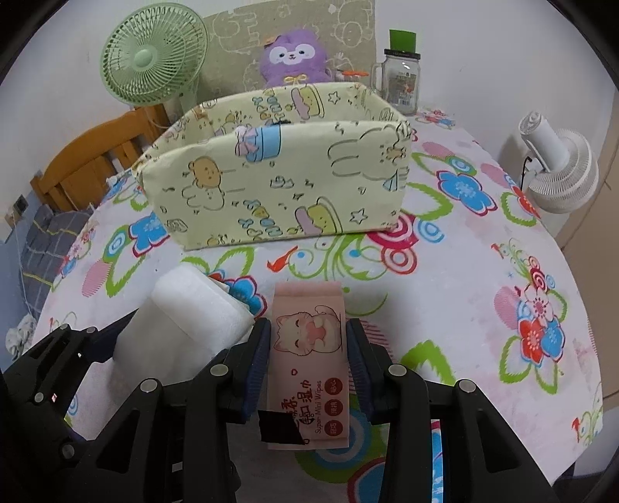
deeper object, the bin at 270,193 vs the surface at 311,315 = bin at 270,193
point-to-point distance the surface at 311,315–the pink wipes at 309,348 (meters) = 0.018
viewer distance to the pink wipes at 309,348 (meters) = 0.112
